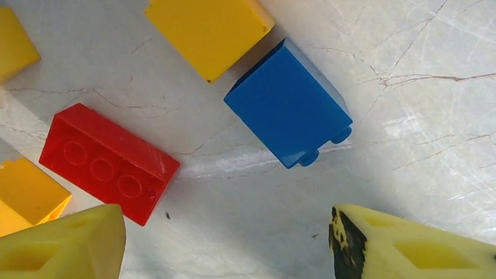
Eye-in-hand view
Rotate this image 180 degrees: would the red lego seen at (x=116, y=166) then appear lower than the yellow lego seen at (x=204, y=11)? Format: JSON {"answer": "no"}
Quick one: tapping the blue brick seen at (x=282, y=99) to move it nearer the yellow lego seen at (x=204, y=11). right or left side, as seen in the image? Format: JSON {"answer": "right"}
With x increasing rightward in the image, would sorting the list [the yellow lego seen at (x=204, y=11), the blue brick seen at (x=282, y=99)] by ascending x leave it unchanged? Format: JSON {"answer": "yes"}
